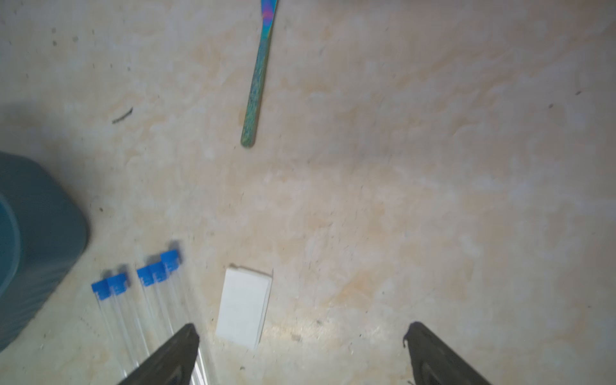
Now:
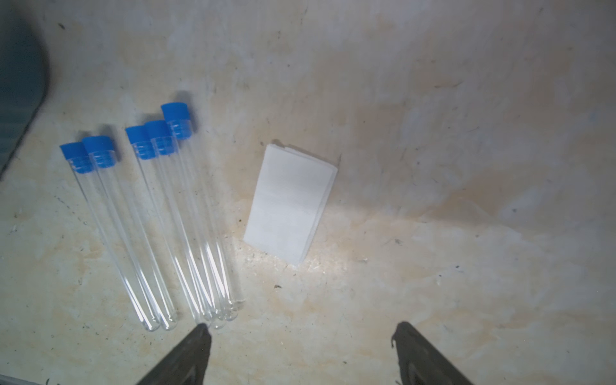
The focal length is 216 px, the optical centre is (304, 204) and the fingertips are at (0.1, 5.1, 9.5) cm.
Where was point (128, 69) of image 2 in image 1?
[140, 229]
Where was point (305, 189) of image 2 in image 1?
[253, 295]
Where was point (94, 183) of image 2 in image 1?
[110, 304]
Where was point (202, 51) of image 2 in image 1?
[186, 217]
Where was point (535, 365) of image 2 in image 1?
out of view
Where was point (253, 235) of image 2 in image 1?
[222, 330]
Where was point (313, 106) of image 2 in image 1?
[253, 242]
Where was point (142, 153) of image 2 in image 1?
[146, 283]
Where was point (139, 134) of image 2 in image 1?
[145, 271]
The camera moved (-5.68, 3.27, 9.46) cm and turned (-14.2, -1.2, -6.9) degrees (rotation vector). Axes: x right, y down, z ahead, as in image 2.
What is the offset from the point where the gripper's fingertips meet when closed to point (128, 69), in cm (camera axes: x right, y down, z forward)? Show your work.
Same point in image 1: (140, 229)
Lens distortion: small, but non-square pixels can throw off triangulation
Depth ~ 15.3 cm
Right of the camera ~ -12.5 cm
Down from the camera ~ -9.0 cm
From the fingertips = (right, down, depth) - fingertips = (-12.5, -9.0, 15.3) - (0.1, 5.1, 9.5) = (-12.6, -14.1, 5.8) cm
Would closing now pinch that exact spot? no
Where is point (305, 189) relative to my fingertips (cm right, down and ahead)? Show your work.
Same point in image 1: (253, 295)
Lens distortion: small
Without the rotation = (253, 295) rotated by (14.2, 1.2, 6.9) degrees = (254, 231)
Parallax in x = 254 - 305 = -51 px
Pixels from centre = 254 - 304 = -50 px
Depth = (focal length * move right - pixels from centre * move ahead) / parallax = (216 * (-5.68) - (-50) * 9.46) / (-51) = (-1226.88 - (-473)) / (-51) = -753.88 / (-51) = 14.8 cm
Right of the camera = (x - centre x) * depth / focal length = (305 - 304) * 14.8 / 216 = 0.1 cm
Down from the camera = (y - centre y) * depth / focal length = (189 - 204) * 14.8 / 216 = -1.0 cm
From the fingertips = (right, down, depth) - fingertips = (0.1, -1.0, 14.8) - (0.1, 5.1, 9.5) = (0.0, -6.1, 5.3) cm
Would closing now pinch that exact spot? no
